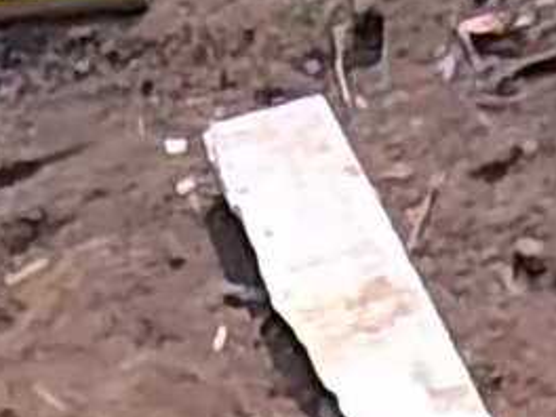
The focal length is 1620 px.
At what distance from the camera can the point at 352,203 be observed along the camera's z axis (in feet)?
3.337

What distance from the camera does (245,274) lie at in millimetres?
1015

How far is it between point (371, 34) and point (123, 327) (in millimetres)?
287

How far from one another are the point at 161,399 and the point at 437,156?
0.246 metres

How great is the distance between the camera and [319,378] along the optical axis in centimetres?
94.2

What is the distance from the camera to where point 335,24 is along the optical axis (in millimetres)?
1154

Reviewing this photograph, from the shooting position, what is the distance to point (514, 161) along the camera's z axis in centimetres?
104.4

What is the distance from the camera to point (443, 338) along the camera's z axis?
943 millimetres

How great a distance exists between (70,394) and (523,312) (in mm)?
279

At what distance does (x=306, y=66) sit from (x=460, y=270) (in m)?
0.219

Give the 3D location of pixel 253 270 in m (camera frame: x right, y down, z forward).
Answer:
(-0.015, 0.039, 1.009)

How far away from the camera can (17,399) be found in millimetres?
1004

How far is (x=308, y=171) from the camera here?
1.036 metres

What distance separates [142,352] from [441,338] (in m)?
0.186

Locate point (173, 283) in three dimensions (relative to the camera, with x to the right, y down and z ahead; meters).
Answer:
(-0.066, 0.048, 1.027)

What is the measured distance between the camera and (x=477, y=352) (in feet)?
3.123

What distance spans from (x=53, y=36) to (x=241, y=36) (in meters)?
0.163

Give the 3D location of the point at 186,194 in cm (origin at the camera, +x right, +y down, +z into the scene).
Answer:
(-6.1, -0.9, 107.8)
